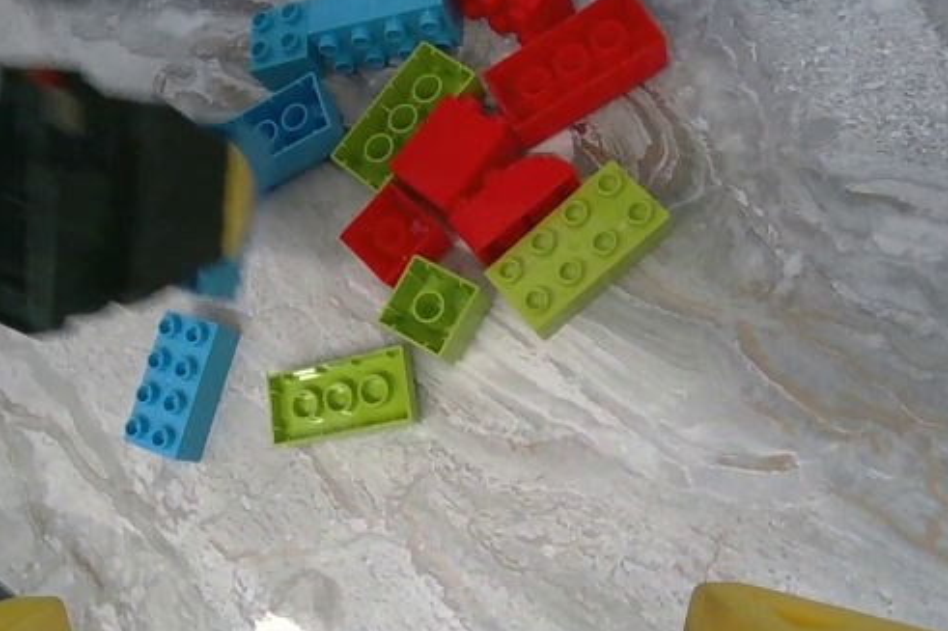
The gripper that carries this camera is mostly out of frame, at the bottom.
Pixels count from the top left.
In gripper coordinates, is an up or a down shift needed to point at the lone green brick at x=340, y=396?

down

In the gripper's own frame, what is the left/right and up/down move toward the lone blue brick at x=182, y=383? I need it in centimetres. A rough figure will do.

8 to the left; 9 down

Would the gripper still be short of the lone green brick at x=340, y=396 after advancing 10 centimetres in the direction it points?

yep

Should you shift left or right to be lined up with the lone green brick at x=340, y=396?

left

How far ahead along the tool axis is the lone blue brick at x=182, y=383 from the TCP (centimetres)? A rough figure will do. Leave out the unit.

23

